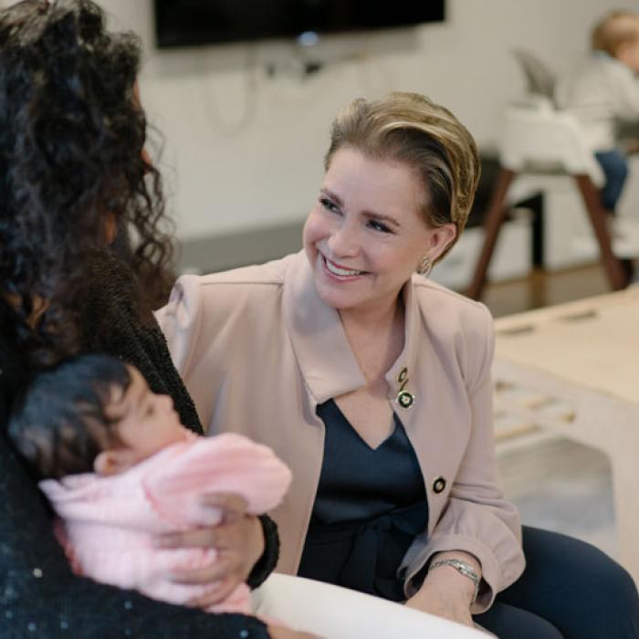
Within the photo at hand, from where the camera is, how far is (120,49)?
42.6 inches

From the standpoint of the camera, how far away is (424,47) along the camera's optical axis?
191 inches

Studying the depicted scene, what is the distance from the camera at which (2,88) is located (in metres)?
1.02

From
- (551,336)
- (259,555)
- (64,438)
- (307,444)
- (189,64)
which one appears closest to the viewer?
(64,438)

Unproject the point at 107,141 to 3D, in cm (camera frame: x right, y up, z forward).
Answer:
(-19, 16, 104)

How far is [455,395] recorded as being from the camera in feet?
5.48

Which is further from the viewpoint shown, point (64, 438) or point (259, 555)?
point (259, 555)

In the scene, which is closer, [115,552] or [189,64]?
[115,552]

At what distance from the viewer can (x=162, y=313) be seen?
1.58 meters

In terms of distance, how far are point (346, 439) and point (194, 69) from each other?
2939 millimetres

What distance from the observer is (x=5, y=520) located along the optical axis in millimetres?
1032

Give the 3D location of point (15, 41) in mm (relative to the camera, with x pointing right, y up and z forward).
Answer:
(-266, 243, 1043)

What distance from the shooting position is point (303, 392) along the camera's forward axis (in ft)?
5.24

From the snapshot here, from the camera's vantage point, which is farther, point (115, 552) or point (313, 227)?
point (313, 227)

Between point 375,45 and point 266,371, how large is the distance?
3.35m

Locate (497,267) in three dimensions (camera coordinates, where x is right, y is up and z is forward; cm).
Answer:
(75, 22, 502)

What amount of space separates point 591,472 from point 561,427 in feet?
2.40

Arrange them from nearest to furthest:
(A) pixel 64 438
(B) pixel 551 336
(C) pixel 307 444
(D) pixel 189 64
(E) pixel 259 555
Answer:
1. (A) pixel 64 438
2. (E) pixel 259 555
3. (C) pixel 307 444
4. (B) pixel 551 336
5. (D) pixel 189 64

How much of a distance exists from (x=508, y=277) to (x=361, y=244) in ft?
11.7

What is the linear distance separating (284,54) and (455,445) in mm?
3109

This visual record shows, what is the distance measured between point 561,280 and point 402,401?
3587 millimetres

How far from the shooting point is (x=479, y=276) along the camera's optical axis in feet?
14.5

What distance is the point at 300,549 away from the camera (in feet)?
5.17
